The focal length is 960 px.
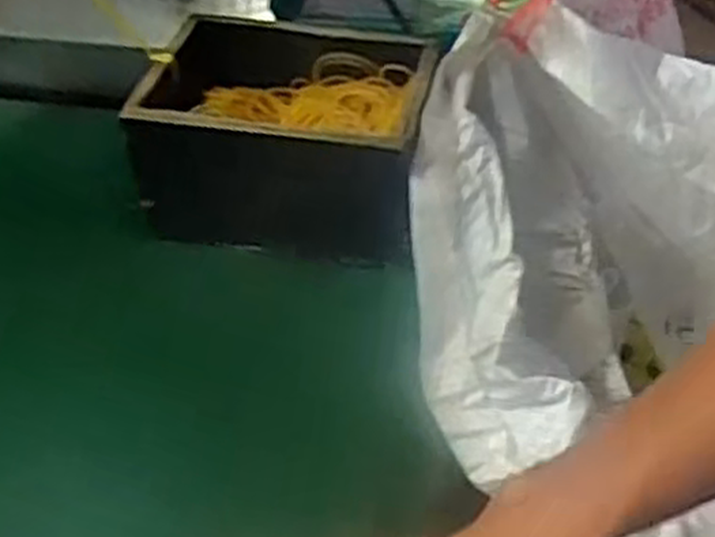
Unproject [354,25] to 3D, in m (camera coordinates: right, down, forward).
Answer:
(-0.002, -0.157, 0.624)

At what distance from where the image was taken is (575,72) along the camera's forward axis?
1.817 feet

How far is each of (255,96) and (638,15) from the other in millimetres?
295

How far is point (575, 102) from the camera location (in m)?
0.576

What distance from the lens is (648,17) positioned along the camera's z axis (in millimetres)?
757

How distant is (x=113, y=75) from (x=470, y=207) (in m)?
0.303

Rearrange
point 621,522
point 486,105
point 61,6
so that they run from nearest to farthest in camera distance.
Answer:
point 621,522
point 486,105
point 61,6

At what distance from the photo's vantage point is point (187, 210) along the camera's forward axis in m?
0.608

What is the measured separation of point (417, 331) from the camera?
539mm

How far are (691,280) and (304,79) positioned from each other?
309 mm

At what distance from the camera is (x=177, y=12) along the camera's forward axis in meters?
0.694

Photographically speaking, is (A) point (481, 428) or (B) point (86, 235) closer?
(A) point (481, 428)

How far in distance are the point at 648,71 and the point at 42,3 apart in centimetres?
43.0

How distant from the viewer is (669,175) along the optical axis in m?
0.555

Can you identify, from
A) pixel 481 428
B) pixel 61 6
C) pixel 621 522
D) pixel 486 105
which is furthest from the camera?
pixel 61 6

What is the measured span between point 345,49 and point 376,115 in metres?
0.059

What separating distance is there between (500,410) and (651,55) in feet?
0.758

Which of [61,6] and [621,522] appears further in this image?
[61,6]

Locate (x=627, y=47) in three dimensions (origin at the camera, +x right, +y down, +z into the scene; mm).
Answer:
(158, -130, 559)

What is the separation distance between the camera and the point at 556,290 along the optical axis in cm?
63.5

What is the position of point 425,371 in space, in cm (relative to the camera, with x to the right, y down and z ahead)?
(3.8, 5.8, 53.6)

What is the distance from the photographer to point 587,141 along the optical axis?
0.611 m
